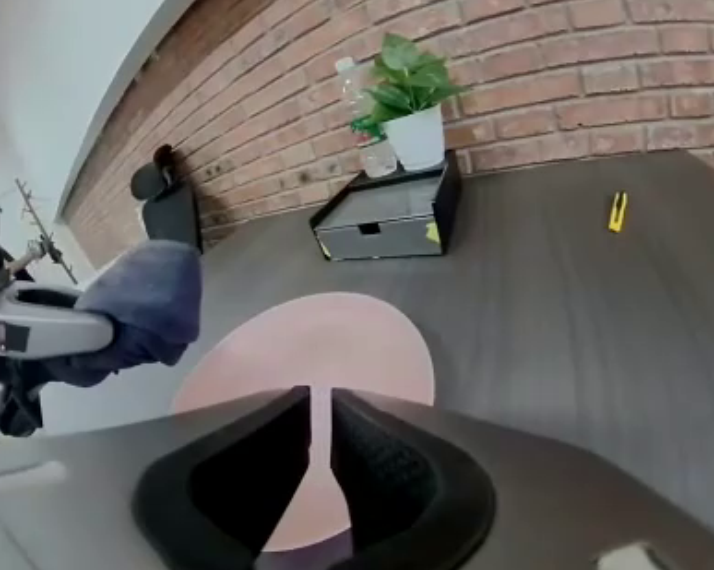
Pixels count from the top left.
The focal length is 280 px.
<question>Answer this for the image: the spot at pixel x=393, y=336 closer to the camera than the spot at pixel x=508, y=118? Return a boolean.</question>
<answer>true</answer>
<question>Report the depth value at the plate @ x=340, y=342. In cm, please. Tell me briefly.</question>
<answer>The plate @ x=340, y=342 appears at a camera distance of 29.3 cm.</answer>
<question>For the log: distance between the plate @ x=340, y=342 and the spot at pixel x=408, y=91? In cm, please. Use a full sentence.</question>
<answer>The segment joining the plate @ x=340, y=342 and the spot at pixel x=408, y=91 has a length of 38.9 cm.</answer>
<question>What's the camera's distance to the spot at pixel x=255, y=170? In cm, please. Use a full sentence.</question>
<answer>The distance between the lens and the spot at pixel x=255, y=170 is 77.3 cm.</answer>
